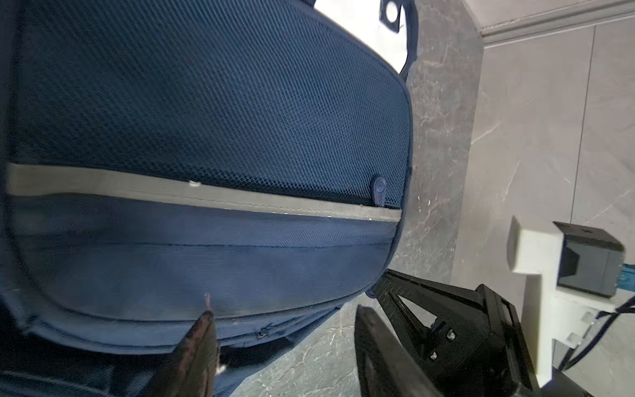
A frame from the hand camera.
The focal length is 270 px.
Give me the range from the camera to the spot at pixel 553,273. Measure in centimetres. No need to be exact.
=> 18 centimetres
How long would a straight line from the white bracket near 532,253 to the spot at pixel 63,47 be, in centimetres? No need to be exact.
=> 25 centimetres
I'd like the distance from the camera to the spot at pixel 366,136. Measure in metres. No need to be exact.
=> 0.20 metres
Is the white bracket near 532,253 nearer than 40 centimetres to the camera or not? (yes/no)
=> Yes
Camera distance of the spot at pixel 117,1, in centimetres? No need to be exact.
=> 9 centimetres
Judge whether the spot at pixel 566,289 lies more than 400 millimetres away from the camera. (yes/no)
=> No
